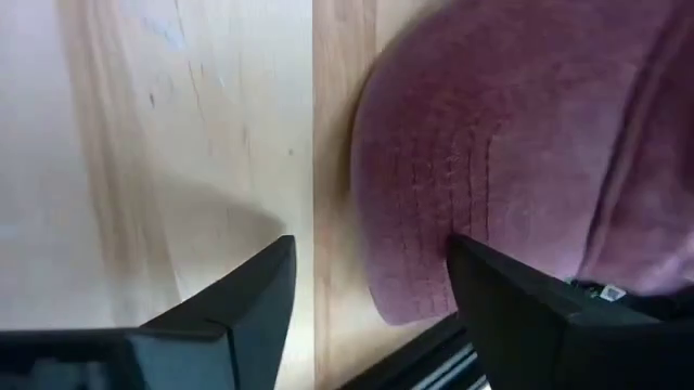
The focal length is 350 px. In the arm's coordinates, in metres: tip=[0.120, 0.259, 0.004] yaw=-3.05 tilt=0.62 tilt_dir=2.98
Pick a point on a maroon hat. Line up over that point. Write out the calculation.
Maroon hat: pixel (524, 146)
Where the gripper would land: (362, 238)
Error right in the picture ≈ 0.036 m
Error up in the picture ≈ 0.032 m
Picture right, in the arm's axes = (cos(yaw), sin(yaw)) = (cos(-3.05), sin(-3.05)) = (-0.996, -0.091)
Picture up, in the arm's axes = (-sin(yaw), cos(yaw)) = (0.091, -0.996)
Move = error right * picture right + error up * picture up = 0.036 * (-0.996, -0.091) + 0.032 * (0.091, -0.996) = (-0.033, -0.035) m
New position = tip + move = (0.120, 0.259) + (-0.033, -0.035) = (0.087, 0.224) m
Distance to move = sqrt((-0.033)^2 + (-0.035)^2) = 0.048 m
Lined up before the move (within 0.02 m)? 0.048 >= 0.02, so no
